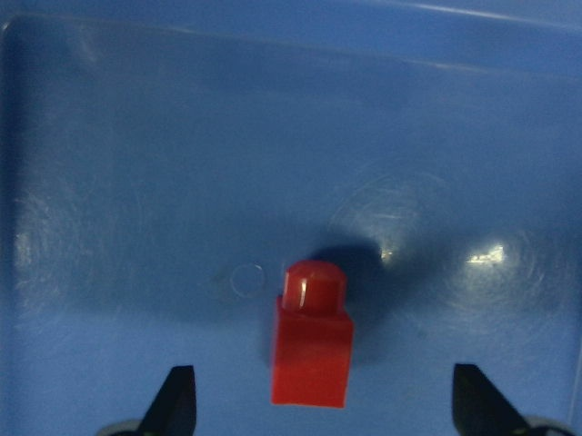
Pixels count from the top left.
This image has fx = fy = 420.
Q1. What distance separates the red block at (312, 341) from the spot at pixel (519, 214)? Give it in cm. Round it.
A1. 12

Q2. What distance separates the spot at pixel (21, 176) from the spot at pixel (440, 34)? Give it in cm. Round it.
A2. 19

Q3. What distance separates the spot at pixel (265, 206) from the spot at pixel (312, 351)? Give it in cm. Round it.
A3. 7

